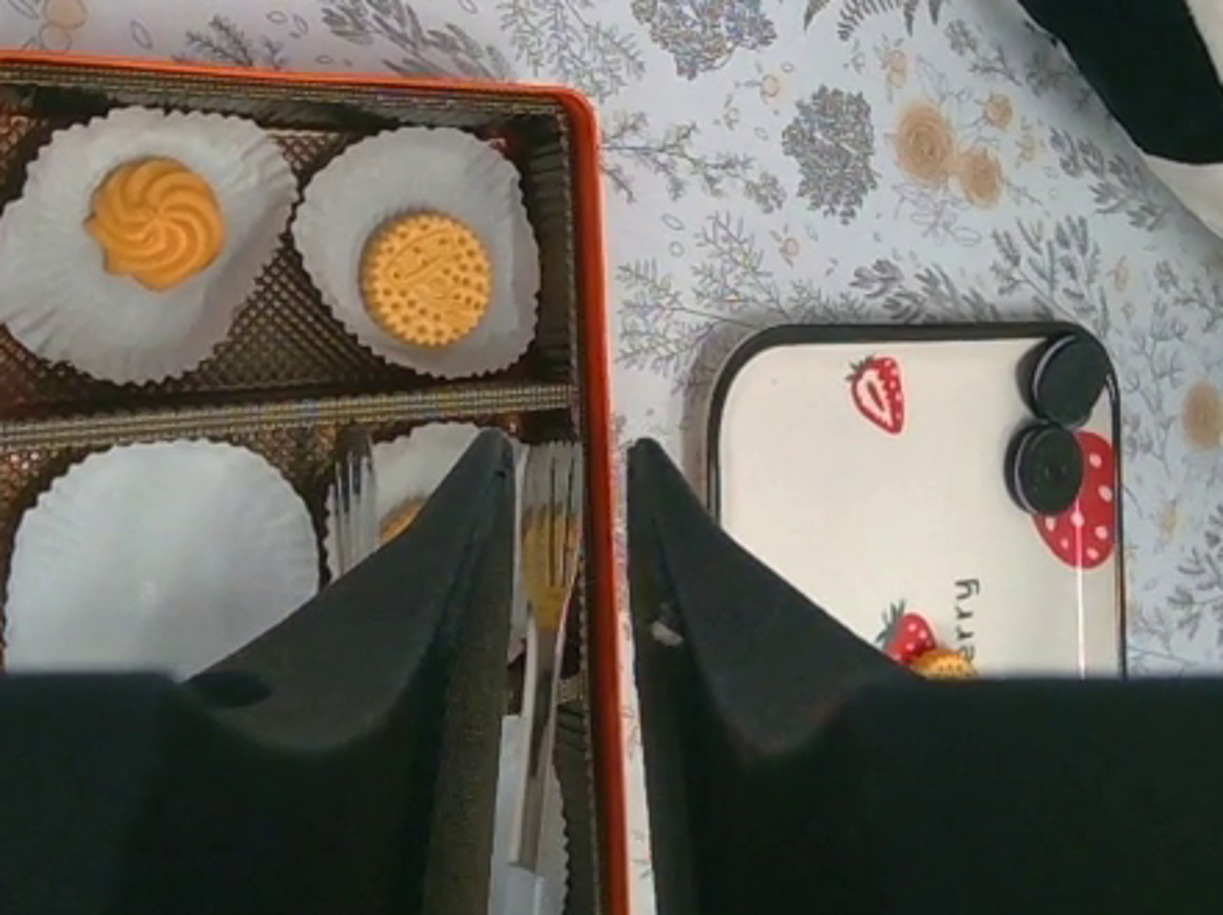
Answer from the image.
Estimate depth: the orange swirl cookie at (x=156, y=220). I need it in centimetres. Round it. 37 centimetres.
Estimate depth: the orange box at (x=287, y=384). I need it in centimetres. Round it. 41 centimetres.
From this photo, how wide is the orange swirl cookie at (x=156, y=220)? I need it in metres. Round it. 0.04 metres.
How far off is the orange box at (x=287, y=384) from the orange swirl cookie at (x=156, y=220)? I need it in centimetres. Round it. 7 centimetres.
